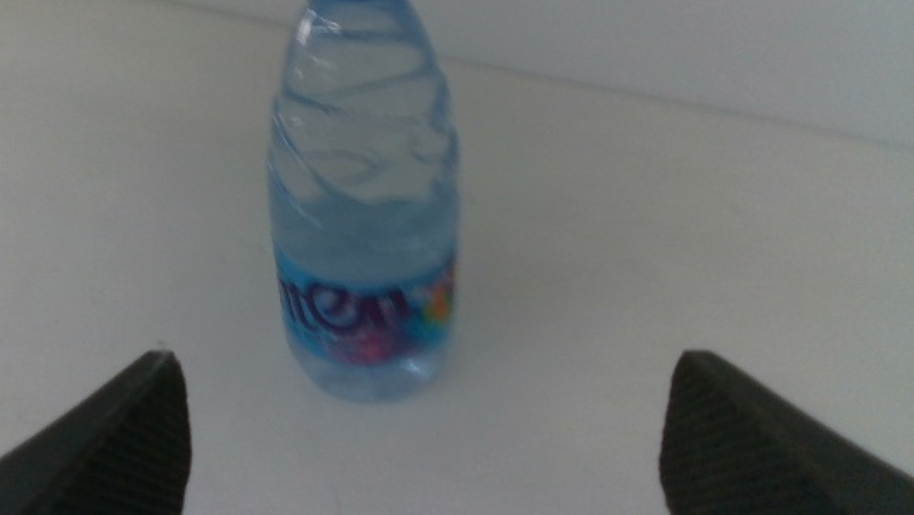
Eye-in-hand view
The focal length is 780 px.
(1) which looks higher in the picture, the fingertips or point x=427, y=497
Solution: The fingertips are higher in the picture.
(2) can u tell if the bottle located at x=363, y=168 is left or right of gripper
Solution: Aligning the TCP with the bottle located at x=363, y=168 requires a shift to the left.
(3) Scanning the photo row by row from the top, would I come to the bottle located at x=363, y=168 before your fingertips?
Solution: Yes.
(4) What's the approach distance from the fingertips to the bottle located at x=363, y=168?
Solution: Along the tool axis, the bottle located at x=363, y=168 sits beyond the tool tip by 5.0 in.
